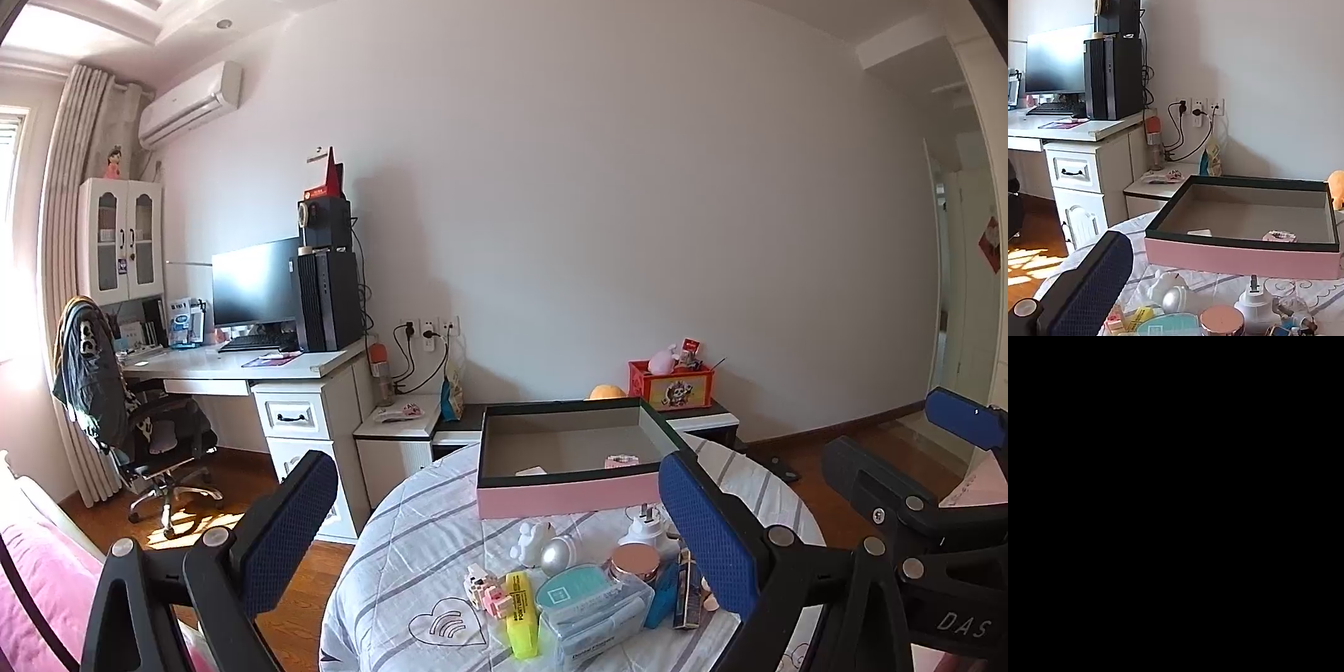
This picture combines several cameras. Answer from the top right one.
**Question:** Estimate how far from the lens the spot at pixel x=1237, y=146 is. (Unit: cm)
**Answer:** approximately 169.1 cm

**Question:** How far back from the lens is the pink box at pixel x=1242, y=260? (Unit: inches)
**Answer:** approximately 18.2 in

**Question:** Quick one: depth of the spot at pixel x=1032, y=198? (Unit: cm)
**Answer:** approximately 246.9 cm

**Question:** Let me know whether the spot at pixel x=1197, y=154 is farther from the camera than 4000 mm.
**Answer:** nope

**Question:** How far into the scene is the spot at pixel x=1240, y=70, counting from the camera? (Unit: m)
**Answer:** approximately 1.574 m

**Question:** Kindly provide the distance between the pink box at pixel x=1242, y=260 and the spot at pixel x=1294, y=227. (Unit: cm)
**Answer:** approximately 16.8 cm

